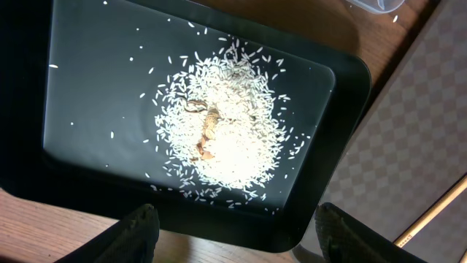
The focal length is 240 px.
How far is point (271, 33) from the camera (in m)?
0.178
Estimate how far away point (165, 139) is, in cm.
22.5
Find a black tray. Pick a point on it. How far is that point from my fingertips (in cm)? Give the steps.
Where the fingertips would meet: at (232, 216), depth ≈ 9.5 cm
Black tray: at (57, 153), depth ≈ 22.6 cm
Ahead = object depth - fingertip depth = 22.6 - 9.5 = 13.1 cm
Right of the fingertips ≈ -17.1 cm
Down from the fingertips ≈ -1.3 cm
Straight-line distance = √(ahead² + right² + down²) = √(13.1² + (-17.1)² + (-1.3)²) = 21.6 cm
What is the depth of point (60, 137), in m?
0.222
